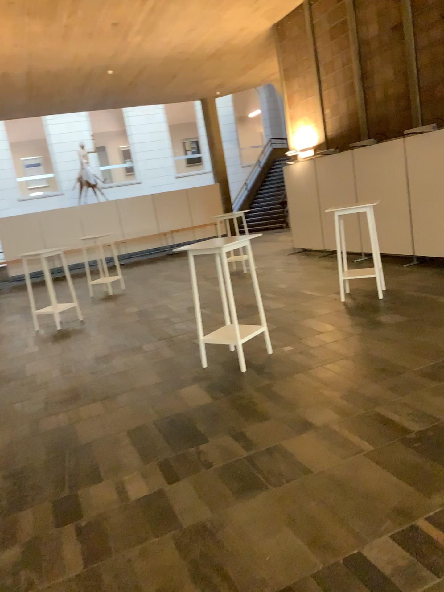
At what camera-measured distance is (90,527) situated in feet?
8.51

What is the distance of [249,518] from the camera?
244 centimetres

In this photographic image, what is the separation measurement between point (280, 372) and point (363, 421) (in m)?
1.14

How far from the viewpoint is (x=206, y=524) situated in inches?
96.6

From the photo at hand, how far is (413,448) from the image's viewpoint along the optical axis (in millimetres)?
2783

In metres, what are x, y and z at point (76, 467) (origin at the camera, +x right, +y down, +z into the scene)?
(-0.95, 1.17, 3.23)

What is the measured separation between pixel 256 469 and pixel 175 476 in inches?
19.1

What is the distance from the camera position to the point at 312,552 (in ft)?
7.05

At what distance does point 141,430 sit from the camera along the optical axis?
11.8 feet

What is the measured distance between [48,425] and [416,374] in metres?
2.91

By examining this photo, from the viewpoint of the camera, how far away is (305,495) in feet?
8.36

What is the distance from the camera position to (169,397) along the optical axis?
4.11m

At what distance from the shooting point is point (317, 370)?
164 inches

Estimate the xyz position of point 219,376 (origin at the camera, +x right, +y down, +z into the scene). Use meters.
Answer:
(-0.01, 0.78, 4.39)

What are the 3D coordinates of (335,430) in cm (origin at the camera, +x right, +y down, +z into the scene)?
(73, 90, 314)

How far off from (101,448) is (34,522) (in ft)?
2.45

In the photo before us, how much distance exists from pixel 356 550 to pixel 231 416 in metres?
1.57
